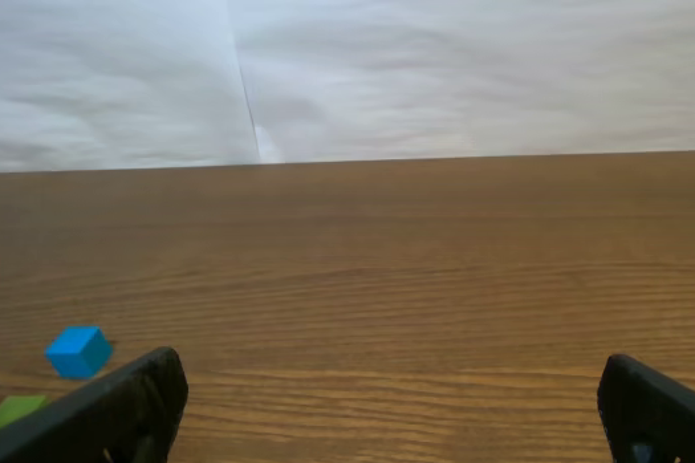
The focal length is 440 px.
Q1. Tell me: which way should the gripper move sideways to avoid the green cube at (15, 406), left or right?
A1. Right

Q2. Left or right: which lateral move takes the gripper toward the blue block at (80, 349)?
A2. Left

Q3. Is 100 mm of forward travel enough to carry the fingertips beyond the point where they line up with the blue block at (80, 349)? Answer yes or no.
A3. No

